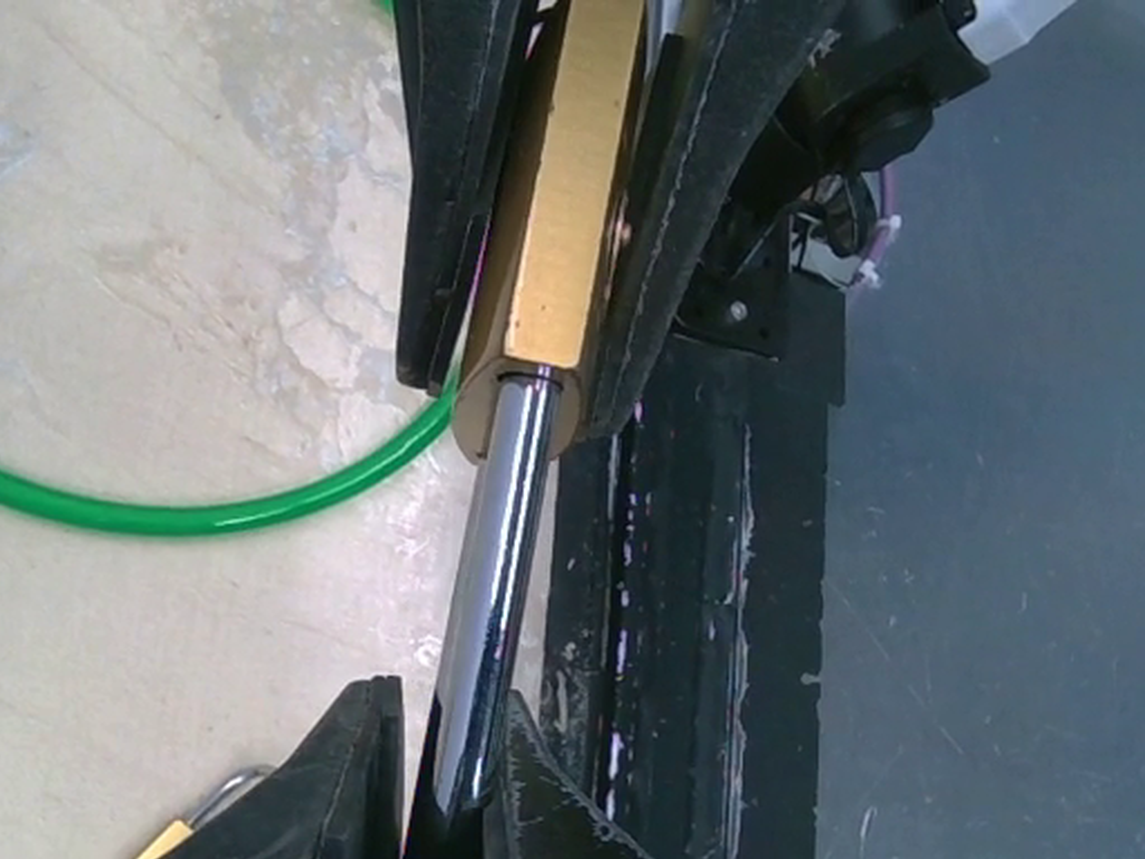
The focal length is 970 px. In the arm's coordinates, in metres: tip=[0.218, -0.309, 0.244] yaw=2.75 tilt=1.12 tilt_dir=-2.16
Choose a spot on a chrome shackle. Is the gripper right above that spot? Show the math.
Chrome shackle: pixel (493, 607)
Spot straight below the gripper: (227, 747)
Offset right in the picture ≈ -0.010 m (as if seen from straight overhead; perspective puts the point's pixel right of the landing spot)
Offset up in the picture ≈ 0.007 m
Picture right, in the arm's axes = (cos(yaw), sin(yaw)) = (cos(2.75), sin(2.75)) = (-0.924, 0.382)
Picture up, in the arm's axes = (-sin(yaw), cos(yaw)) = (-0.382, -0.924)
Move = offset right · picture right + offset up · picture up = -0.010 · (-0.924, 0.382) + 0.007 · (-0.382, -0.924) = (0.007, -0.010) m
Target = tip + move = (0.218, -0.309) + (0.007, -0.010) = (0.225, -0.319) m
Distance to move = √(0.007² + (-0.010)²) = 0.012 m
Lined up (within 0.02 m)? 0.012 < 0.02, so yes
